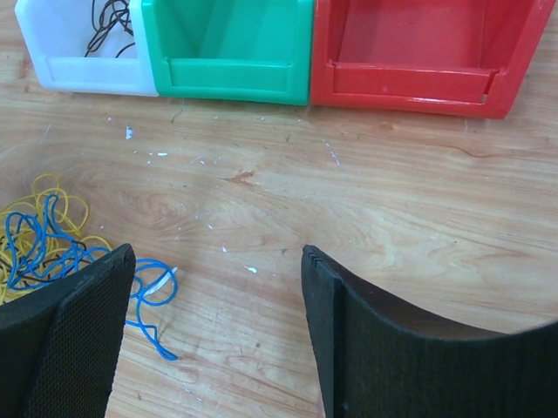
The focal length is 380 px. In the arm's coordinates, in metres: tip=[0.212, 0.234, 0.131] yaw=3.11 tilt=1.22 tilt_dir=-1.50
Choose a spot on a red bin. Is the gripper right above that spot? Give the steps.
Red bin: at (420, 56)
Where the gripper would land: (274, 291)
Error right in the picture ≈ 0.118 m
Error up in the picture ≈ 0.167 m
Picture right, in the arm's axes = (cos(yaw), sin(yaw)) = (cos(3.11), sin(3.11)) = (-1.000, 0.032)
Picture up, in the arm's axes = (-sin(yaw), cos(yaw)) = (-0.032, -1.000)
Move = error right × picture right + error up × picture up = 0.118 × (-1.000, 0.032) + 0.167 × (-0.032, -1.000) = (-0.123, -0.163) m
Target = tip + move = (0.212, 0.234) + (-0.123, -0.163) = (0.089, 0.071) m
Distance to move = √((-0.123)² + (-0.163)²) = 0.204 m
Lined up (within 0.02 m)? 0.204 ≥ 0.02, so no
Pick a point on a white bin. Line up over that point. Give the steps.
White bin: at (53, 19)
Where the gripper would land: (274, 291)
Error right in the picture ≈ -0.176 m
Error up in the picture ≈ 0.233 m
Picture right, in the arm's axes = (cos(yaw), sin(yaw)) = (cos(3.11), sin(3.11)) = (-1.000, 0.032)
Picture up, in the arm's axes = (-sin(yaw), cos(yaw)) = (-0.032, -1.000)
Move = error right × picture right + error up × picture up = -0.176 × (-1.000, 0.032) + 0.233 × (-0.032, -1.000) = (0.169, -0.239) m
Target = tip + move = (0.212, 0.234) + (0.169, -0.239) = (0.381, -0.005) m
Distance to move = √(0.169² + (-0.239)²) = 0.293 m
Lined up already (within 0.02 m)? 0.293 ≥ 0.02, so no
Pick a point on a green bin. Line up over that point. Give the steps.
Green bin: at (230, 45)
Where the gripper would land: (274, 291)
Error right in the picture ≈ -0.029 m
Error up in the picture ≈ 0.211 m
Picture right, in the arm's axes = (cos(yaw), sin(yaw)) = (cos(3.11), sin(3.11)) = (-1.000, 0.032)
Picture up, in the arm's axes = (-sin(yaw), cos(yaw)) = (-0.032, -1.000)
Move = error right × picture right + error up × picture up = -0.029 × (-1.000, 0.032) + 0.211 × (-0.032, -1.000) = (0.022, -0.212) m
Target = tip + move = (0.212, 0.234) + (0.022, -0.212) = (0.234, 0.022) m
Distance to move = √(0.022² + (-0.212)²) = 0.213 m
Lined up already (within 0.02 m)? 0.213 ≥ 0.02, so no
